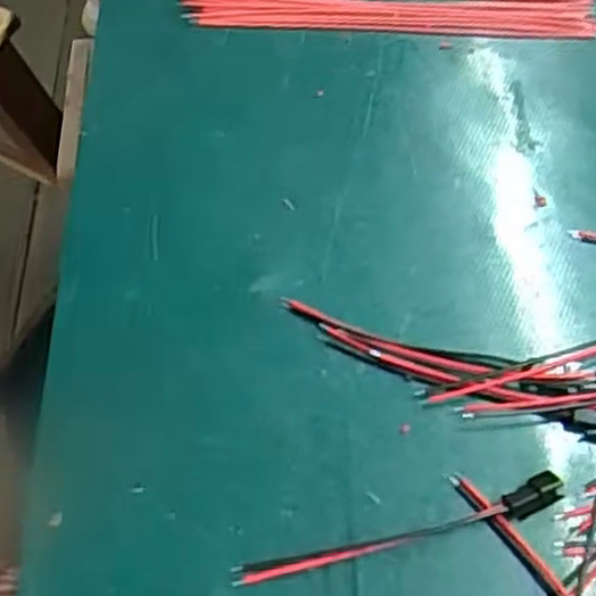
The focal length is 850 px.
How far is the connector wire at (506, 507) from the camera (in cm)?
25.8
